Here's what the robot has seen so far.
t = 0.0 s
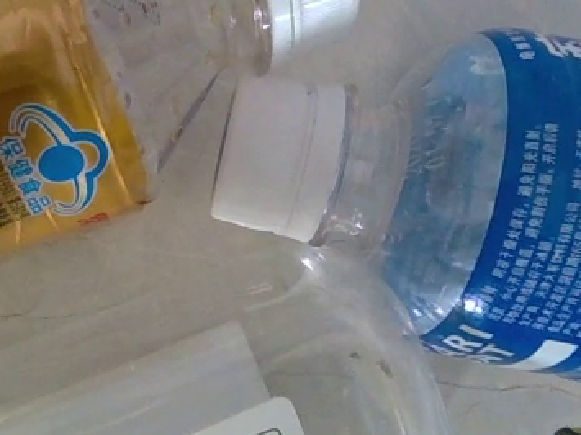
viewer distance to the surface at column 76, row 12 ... 78 millimetres
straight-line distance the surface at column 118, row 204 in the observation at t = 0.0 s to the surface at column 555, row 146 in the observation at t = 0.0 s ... 68 millimetres
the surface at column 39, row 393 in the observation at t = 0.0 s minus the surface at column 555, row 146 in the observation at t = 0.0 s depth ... 40 millimetres
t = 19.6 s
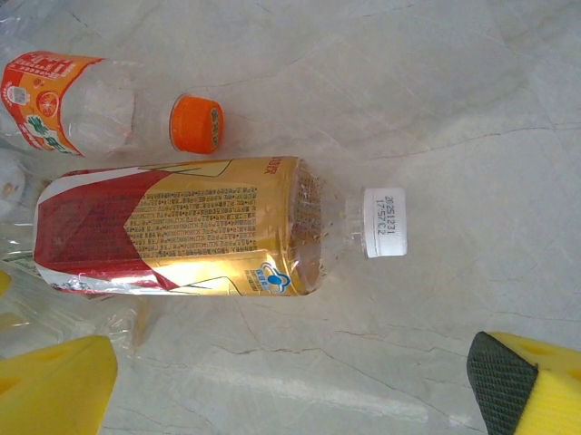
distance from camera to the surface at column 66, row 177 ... 184 millimetres
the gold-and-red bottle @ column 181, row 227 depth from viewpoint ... 153 millimetres
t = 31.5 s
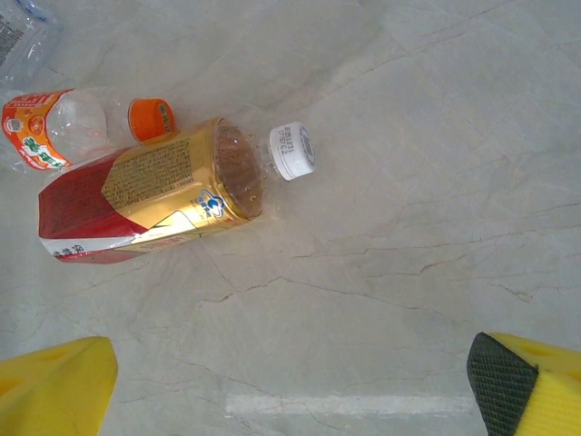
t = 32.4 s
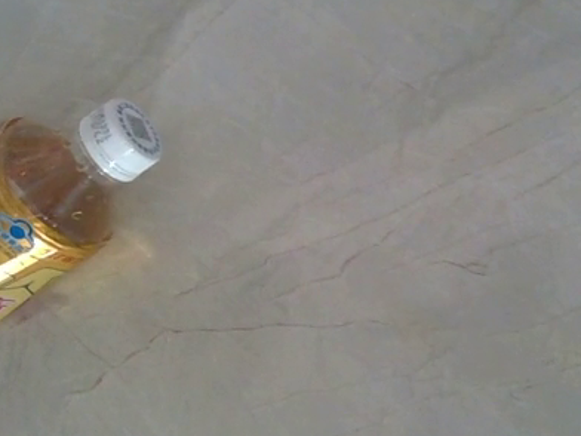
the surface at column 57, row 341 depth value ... 294 millimetres
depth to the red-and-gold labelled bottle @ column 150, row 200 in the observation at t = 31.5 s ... 200 millimetres
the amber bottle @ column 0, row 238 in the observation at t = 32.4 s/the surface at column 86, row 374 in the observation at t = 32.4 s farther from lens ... the surface at column 86, row 374 in the observation at t = 32.4 s
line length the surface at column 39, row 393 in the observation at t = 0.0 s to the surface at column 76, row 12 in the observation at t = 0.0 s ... 99 millimetres
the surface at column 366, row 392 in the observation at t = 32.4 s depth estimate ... 236 millimetres
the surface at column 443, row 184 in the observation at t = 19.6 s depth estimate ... 181 millimetres
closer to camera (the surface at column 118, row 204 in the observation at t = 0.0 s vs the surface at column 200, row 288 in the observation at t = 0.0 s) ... the surface at column 118, row 204 in the observation at t = 0.0 s
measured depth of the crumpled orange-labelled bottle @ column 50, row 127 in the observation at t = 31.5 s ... 241 millimetres
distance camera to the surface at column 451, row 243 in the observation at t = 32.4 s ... 228 millimetres
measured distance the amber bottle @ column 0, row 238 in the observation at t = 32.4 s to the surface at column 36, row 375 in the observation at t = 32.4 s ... 98 millimetres
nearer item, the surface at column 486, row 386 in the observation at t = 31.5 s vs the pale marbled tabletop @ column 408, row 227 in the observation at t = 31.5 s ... the surface at column 486, row 386 in the observation at t = 31.5 s
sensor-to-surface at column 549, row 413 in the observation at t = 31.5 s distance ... 67 millimetres
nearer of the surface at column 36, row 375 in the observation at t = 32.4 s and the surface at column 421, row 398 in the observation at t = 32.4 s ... the surface at column 421, row 398 in the observation at t = 32.4 s
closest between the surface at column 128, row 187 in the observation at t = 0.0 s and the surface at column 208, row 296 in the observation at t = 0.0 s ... the surface at column 128, row 187 in the observation at t = 0.0 s
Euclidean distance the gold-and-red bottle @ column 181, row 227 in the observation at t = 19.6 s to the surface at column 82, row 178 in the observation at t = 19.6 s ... 67 millimetres
